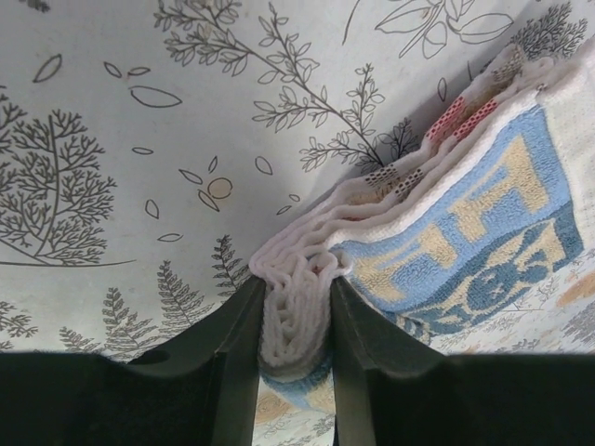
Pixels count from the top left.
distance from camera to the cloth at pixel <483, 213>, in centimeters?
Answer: 14.8 centimeters.
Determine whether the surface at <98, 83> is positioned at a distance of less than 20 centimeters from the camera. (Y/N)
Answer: Y.
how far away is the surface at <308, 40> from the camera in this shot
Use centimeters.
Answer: 9.8 centimeters.
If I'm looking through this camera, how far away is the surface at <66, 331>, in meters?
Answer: 0.125 meters.
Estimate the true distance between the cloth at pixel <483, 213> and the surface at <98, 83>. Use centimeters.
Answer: 13.1 centimeters.
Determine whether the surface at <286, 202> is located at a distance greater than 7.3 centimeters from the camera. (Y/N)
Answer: Y.
